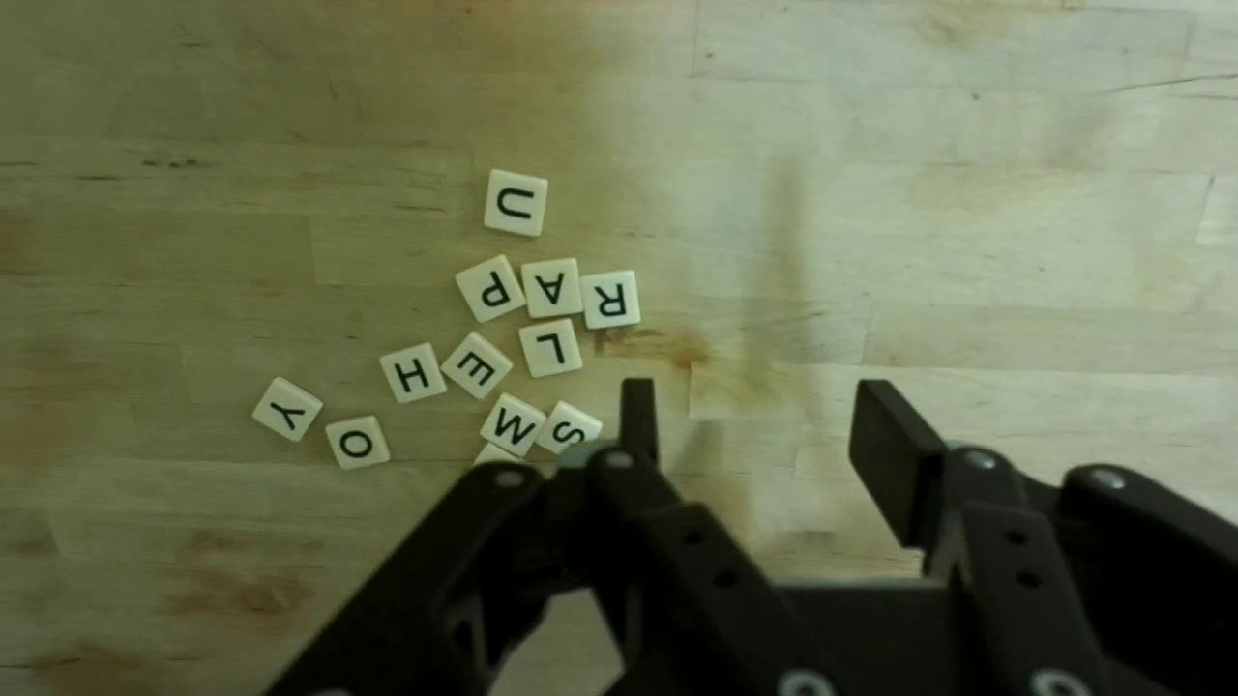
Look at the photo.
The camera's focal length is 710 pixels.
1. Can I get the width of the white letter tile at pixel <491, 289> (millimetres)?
Around 18 mm
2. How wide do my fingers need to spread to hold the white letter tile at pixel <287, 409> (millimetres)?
Around 19 mm
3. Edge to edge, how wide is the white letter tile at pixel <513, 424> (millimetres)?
Around 19 mm
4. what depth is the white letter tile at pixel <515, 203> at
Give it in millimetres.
Around 229 mm
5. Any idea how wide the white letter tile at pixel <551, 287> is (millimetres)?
Around 18 mm
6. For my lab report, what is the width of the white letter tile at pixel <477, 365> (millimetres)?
Around 19 mm
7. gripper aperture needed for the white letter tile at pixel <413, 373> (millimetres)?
Around 19 mm
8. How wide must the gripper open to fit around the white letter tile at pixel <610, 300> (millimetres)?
Around 18 mm
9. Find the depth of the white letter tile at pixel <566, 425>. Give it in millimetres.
Around 258 mm
